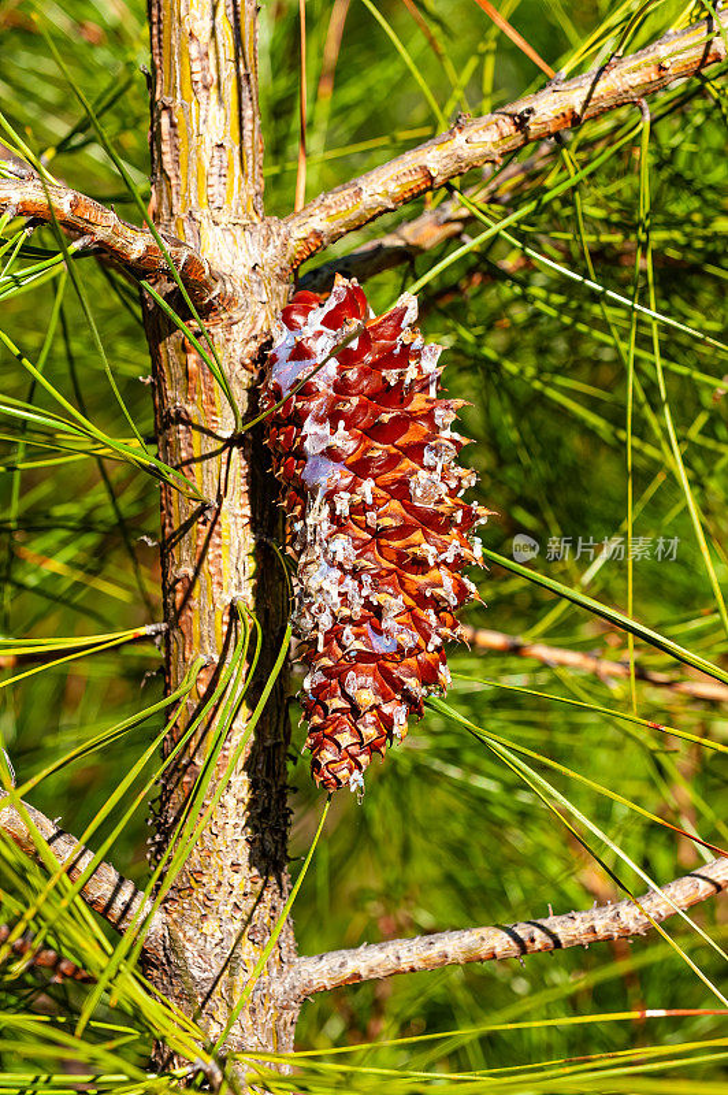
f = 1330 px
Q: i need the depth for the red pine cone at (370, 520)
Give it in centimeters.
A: 35.3 centimeters
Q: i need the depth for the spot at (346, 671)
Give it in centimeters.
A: 35.5 centimeters
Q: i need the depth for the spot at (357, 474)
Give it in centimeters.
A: 35.7 centimeters
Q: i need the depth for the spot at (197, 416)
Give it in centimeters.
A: 38.7 centimeters
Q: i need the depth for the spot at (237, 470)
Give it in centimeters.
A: 38.9 centimeters
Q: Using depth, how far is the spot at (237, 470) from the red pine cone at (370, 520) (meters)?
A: 0.055 meters
